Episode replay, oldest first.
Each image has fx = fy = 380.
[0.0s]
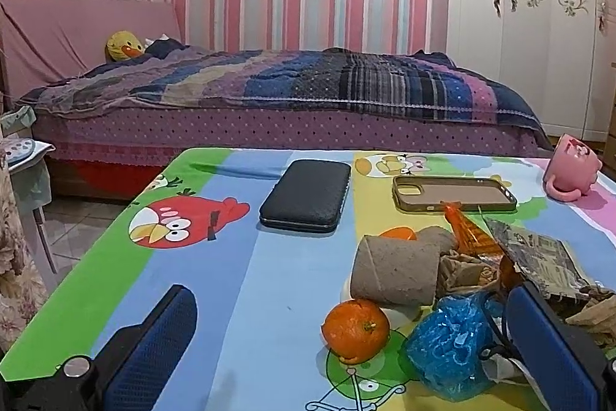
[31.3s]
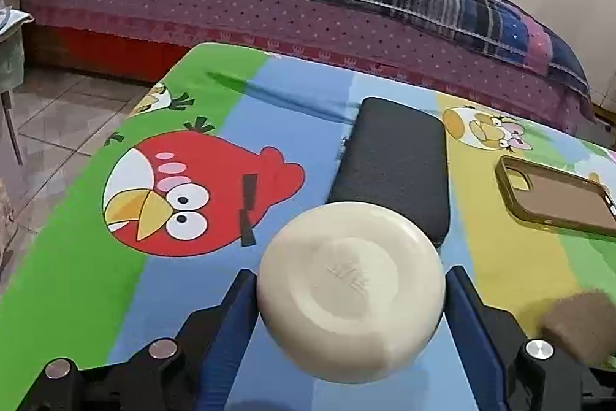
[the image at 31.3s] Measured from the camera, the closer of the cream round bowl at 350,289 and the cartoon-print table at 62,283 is the cream round bowl.
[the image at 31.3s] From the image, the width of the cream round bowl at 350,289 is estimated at 56 millimetres.
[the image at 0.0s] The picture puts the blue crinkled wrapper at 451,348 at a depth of 172 millimetres.
